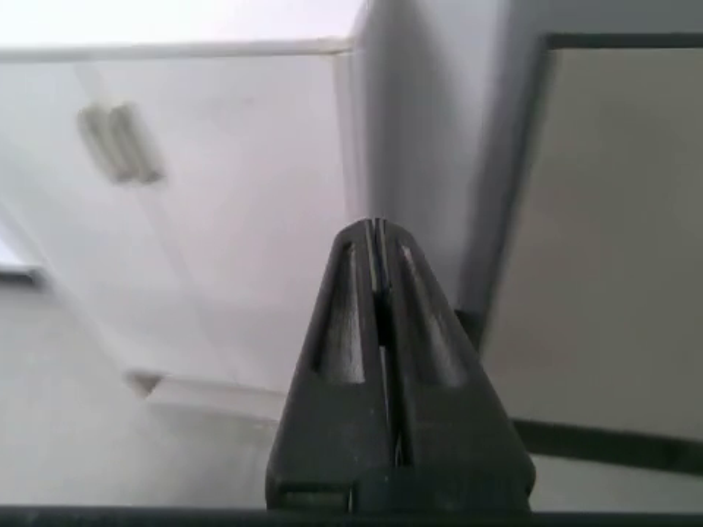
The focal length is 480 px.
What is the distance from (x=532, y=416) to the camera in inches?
43.22

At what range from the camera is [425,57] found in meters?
0.734

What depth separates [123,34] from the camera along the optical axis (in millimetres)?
473

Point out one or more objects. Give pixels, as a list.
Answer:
- white cabinet (167, 161)

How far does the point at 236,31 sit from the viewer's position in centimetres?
45.4

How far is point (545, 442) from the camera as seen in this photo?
1.061 metres
